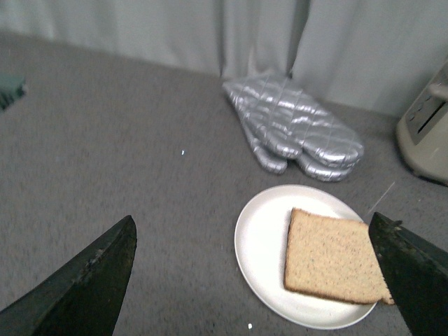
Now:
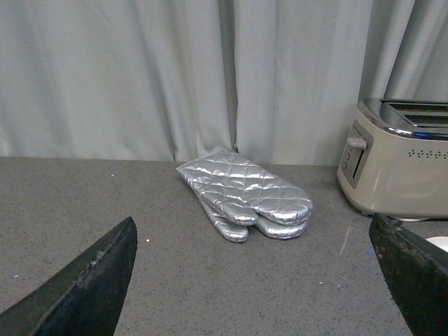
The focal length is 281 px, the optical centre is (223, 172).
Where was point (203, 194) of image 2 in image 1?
[247, 116]
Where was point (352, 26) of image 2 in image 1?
out of view
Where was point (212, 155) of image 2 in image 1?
[263, 77]
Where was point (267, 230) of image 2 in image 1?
[307, 168]
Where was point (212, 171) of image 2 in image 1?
[260, 94]
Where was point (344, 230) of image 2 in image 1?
[388, 186]
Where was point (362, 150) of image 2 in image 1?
[443, 101]
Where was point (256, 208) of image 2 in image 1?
[301, 142]
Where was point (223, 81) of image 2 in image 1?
out of view
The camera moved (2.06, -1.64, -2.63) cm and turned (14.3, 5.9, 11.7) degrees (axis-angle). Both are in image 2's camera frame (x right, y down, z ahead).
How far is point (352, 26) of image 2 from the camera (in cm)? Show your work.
In image 1: out of view, so can't triangulate
Depth ≈ 50.5 cm
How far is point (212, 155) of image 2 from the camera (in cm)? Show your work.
In image 1: (263, 77)
Lens distortion: small
Without the rotation = (263, 77) rotated by (-14.3, -5.9, -11.7) degrees = (221, 148)
Shift in x = 221 - 212 = 9 px, too small to triangulate
Depth ≈ 63.8 cm
